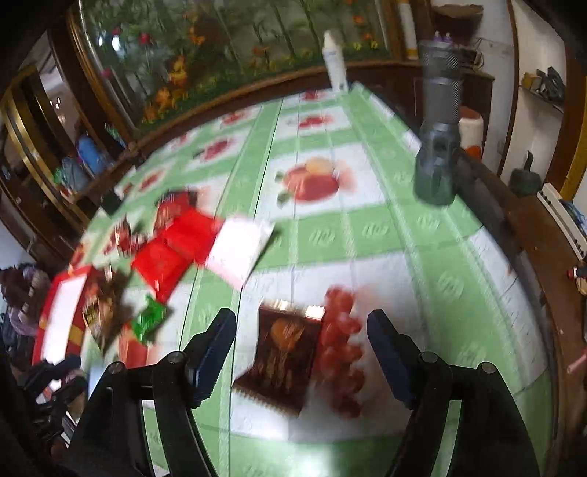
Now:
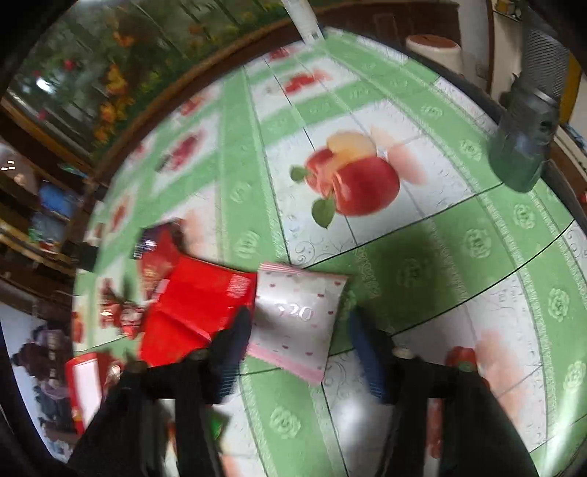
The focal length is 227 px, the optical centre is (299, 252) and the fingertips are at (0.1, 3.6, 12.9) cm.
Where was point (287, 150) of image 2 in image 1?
[280, 163]
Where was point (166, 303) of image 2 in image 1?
[168, 233]
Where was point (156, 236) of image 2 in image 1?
[177, 195]
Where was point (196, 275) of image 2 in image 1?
[196, 221]
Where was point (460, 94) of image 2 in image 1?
[417, 143]
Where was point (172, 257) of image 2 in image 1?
[184, 207]
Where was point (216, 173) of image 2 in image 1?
[232, 168]
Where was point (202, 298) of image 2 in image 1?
[193, 234]
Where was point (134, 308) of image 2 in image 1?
[142, 236]
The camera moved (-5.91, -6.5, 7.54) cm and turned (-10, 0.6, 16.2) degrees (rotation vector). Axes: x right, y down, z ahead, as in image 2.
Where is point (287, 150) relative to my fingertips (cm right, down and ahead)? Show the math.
In image 1: (280, 163)
Lens distortion: too large to triangulate
Depth ≈ 19.8 cm
Right of the camera ≈ -1.2 cm
Down from the camera ≈ -9.6 cm
From the fingertips = (right, down, depth) - fingertips = (-1.2, -9.6, 19.8) - (0.1, 3.6, 12.9) = (-1.3, -13.2, 6.9) cm
Between the fingers? no
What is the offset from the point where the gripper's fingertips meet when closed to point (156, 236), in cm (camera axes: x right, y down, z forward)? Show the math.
In image 1: (177, 195)
Lens distortion: significant, but it mostly cancels in the depth
Without the rotation = (177, 195) rotated by (10, -0.6, -16.2) degrees = (151, 190)
Disparity in y = 190 - 236 = -46 px
Pixels from centre = 190 - 252 = -62 px
Depth = (focal length · move down - pixels from centre · move ahead) / disparity = (227 · (-6.5) - (-62) · 7.54) / (-46) = (-1475.5 - (-467.48)) / (-46) = -1008.02 / (-46) = 21.9 cm
Right of the camera ≈ -16.2 cm
Down from the camera ≈ -1.9 cm
From the fingertips = (right, down, depth) - fingertips = (-16.2, -1.9, 21.9) - (0.1, 3.6, 12.9) = (-16.3, -5.5, 9.0) cm
Between the fingers? no
